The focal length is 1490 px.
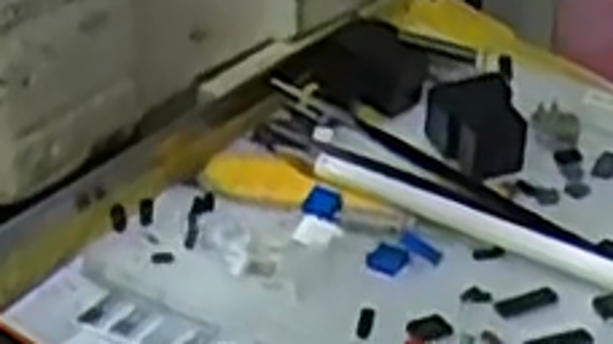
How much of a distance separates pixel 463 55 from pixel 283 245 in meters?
0.13

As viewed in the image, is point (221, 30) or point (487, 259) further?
point (221, 30)

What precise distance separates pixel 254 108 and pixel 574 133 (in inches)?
4.26

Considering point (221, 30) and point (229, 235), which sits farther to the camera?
point (221, 30)

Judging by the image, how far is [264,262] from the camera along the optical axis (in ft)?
1.47

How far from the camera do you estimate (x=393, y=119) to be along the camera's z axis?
0.53 metres

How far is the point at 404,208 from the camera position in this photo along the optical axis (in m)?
0.46

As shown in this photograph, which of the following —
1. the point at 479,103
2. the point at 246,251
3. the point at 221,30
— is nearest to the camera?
the point at 246,251

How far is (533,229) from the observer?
17.55 inches

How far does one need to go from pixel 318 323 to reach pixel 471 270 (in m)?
0.05

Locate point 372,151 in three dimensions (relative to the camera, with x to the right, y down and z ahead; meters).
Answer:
(0.021, -0.007, 0.483)

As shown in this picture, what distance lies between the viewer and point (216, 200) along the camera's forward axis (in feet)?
1.58

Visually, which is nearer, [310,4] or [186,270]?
[186,270]

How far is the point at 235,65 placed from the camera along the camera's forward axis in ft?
2.13

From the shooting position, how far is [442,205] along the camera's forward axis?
1.495ft

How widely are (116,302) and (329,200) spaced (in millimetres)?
73

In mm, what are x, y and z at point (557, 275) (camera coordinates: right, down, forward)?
(74, 30, 438)

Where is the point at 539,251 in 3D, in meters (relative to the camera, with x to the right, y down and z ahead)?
(0.070, 0.024, 0.445)

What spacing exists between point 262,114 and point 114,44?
0.322ft

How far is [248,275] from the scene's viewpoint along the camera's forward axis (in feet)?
1.45

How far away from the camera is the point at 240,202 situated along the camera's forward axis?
48.3 cm

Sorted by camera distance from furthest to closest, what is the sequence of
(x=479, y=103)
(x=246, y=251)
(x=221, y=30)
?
(x=221, y=30) > (x=479, y=103) > (x=246, y=251)

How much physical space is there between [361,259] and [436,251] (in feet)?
0.08
